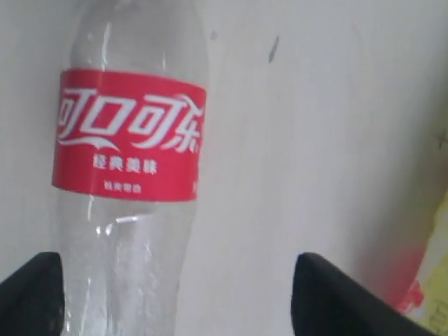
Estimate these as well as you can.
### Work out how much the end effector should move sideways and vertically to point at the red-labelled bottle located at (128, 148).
1.8cm to the left, 2.6cm up

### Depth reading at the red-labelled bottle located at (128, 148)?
approximately 15.3cm

